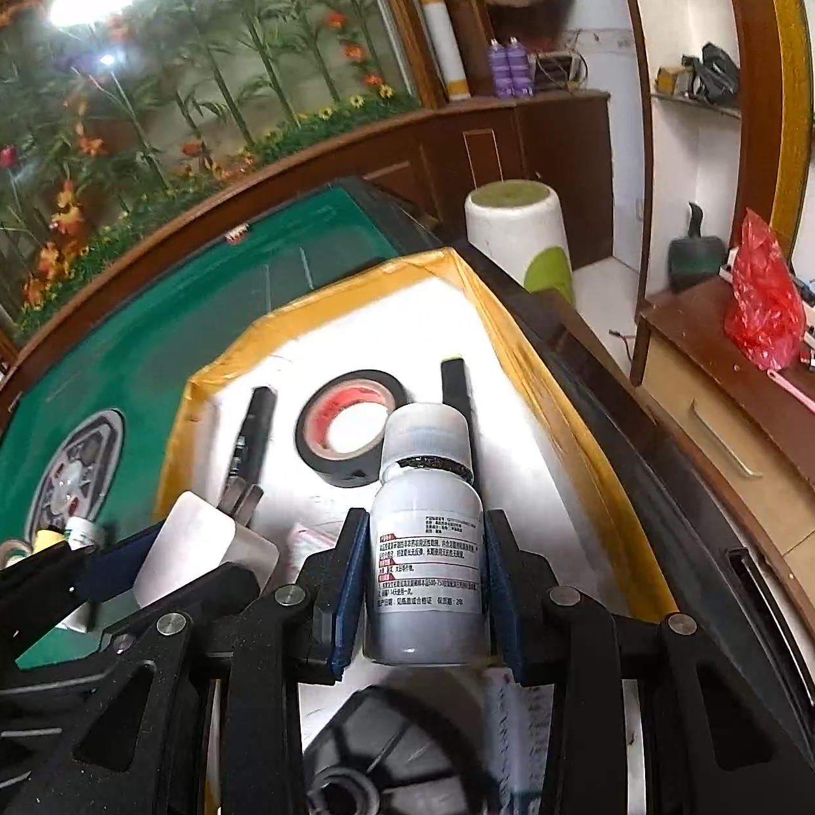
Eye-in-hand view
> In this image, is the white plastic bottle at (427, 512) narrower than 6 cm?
Yes
